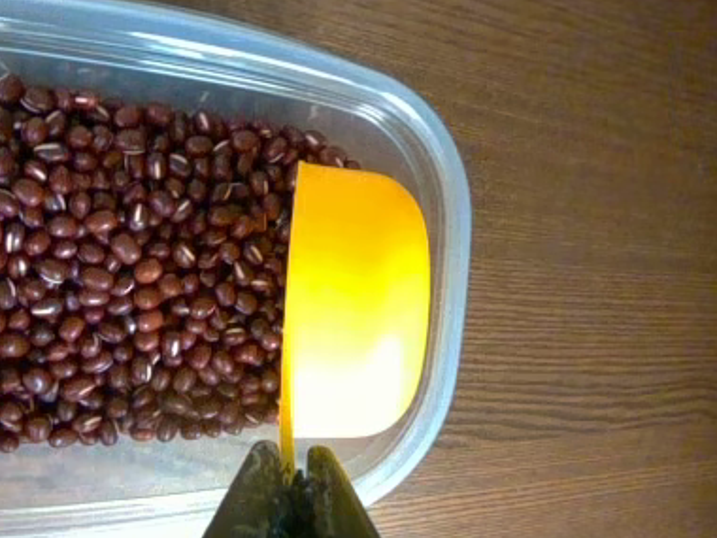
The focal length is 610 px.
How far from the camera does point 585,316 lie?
0.318 m

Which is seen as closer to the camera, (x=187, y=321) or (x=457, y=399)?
(x=187, y=321)

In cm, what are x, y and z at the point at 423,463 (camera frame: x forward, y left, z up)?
(27.3, -2.8, -8.5)

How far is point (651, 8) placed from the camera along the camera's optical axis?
32.4 cm

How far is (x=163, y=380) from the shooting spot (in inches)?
6.58

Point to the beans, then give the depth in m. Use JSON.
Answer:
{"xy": [42, 252], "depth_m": 0.144}

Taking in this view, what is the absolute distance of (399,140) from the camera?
16.6 centimetres

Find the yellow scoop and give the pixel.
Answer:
(351,327)

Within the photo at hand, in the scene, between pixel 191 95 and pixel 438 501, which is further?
pixel 438 501

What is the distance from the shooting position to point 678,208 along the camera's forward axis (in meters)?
0.349

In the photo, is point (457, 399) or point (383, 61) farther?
point (457, 399)

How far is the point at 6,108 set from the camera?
13.5 cm

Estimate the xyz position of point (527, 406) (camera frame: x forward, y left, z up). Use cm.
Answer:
(30.3, -8.0, -6.6)

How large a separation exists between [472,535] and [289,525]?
9.61 inches

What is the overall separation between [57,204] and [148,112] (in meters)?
0.034

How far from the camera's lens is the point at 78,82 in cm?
13.9

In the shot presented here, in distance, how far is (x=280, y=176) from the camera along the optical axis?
0.577 ft

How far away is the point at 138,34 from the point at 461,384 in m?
0.207

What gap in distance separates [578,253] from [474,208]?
0.071m
